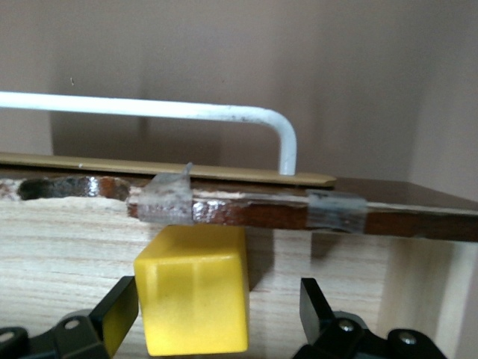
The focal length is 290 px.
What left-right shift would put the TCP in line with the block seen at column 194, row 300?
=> Probably 0.4 inches left.
